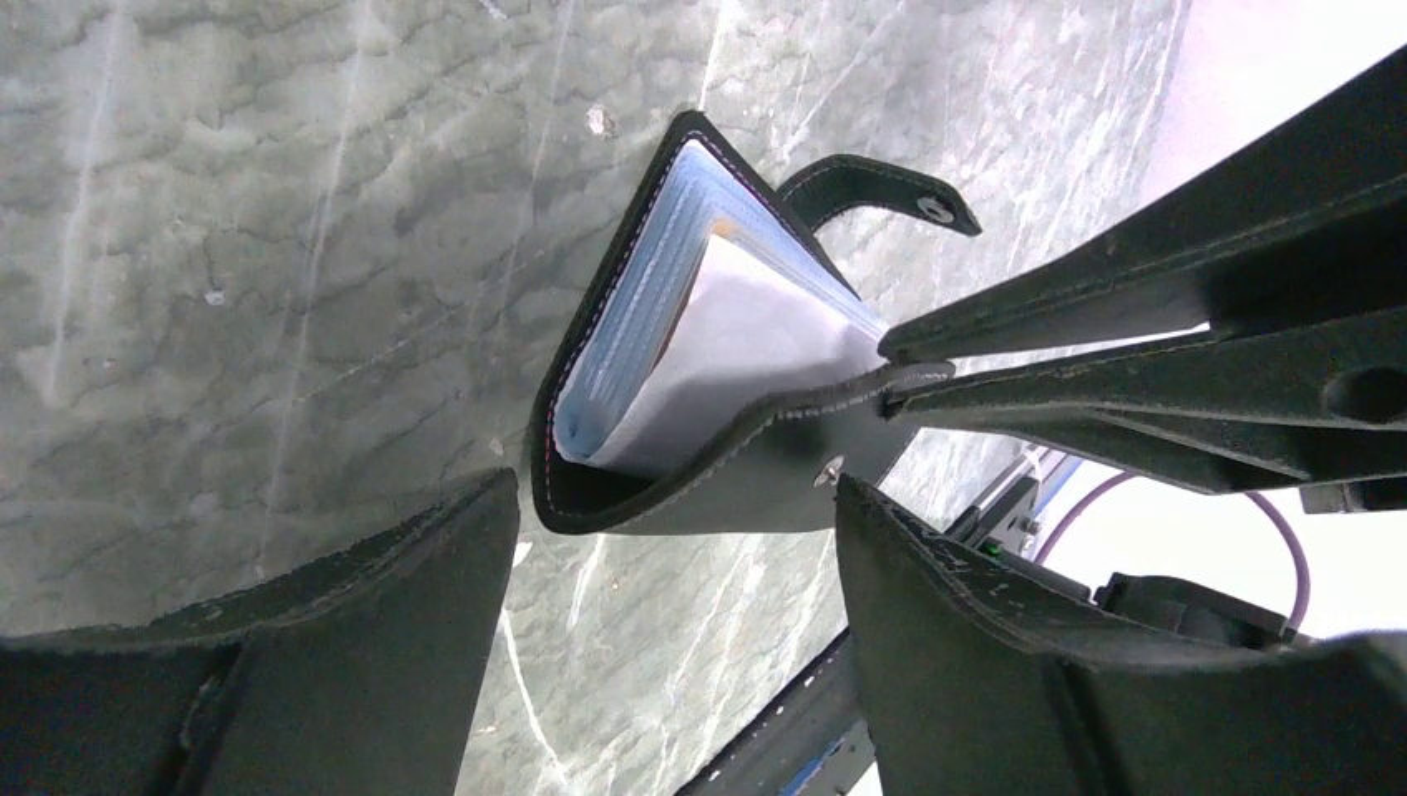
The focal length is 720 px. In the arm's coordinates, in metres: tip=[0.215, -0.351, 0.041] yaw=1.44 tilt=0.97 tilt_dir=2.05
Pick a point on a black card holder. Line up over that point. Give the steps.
Black card holder: at (808, 435)
Spot straight below the gripper: (672, 486)
Error right in the image ≈ 0.017 m
Error up in the image ≈ 0.012 m
Image right, in the arm's axes = (cos(yaw), sin(yaw)) = (cos(1.44), sin(1.44)) = (0.130, 0.991)
Image up, in the arm's axes = (-sin(yaw), cos(yaw)) = (-0.991, 0.130)
Move = error right × image right + error up × image up = 0.017 × (0.130, 0.991) + 0.012 × (-0.991, 0.130) = (-0.010, 0.018) m
New position = tip + move = (0.215, -0.351) + (-0.010, 0.018) = (0.205, -0.333) m
Distance to move = √((-0.010)² + 0.018²) = 0.021 m
Already lined up (within 0.02 m)? 0.021 ≥ 0.02, so no
